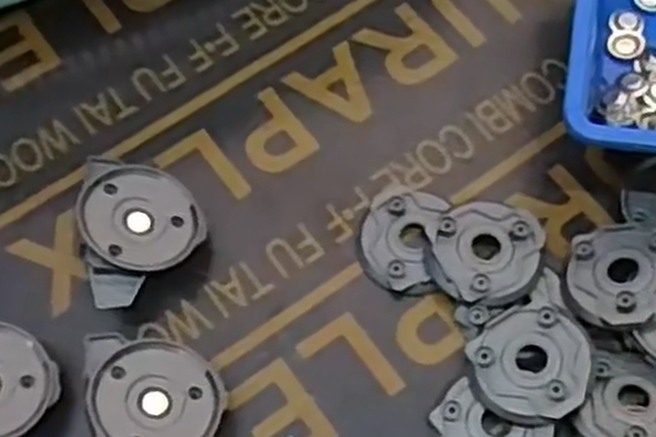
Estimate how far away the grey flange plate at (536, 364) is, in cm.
29.9
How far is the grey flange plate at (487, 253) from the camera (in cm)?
32.3
